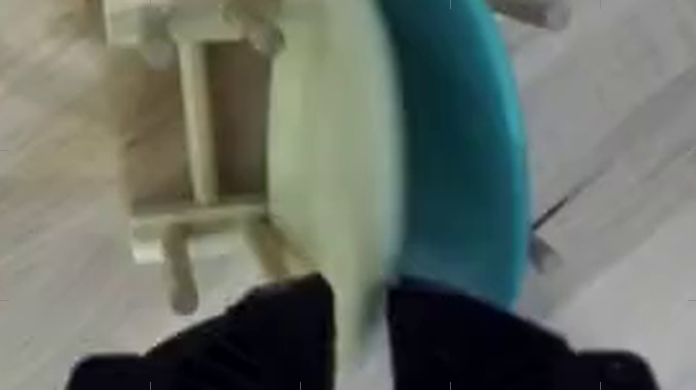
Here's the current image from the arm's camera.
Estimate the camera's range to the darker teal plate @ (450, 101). Looks like 8.6 inches.
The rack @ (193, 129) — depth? It's about 11.4 inches away.
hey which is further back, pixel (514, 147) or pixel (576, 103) pixel (576, 103)
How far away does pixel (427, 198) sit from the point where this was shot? That's 9.0 inches.
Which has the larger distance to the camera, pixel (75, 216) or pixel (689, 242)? Farther: pixel (689, 242)
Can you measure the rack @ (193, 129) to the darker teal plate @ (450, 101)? That's roughly 4.0 inches.
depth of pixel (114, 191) The depth is 11.7 inches.
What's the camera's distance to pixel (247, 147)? I'd estimate 11.8 inches.
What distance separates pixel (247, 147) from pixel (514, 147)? Around 4.8 inches, point to point.
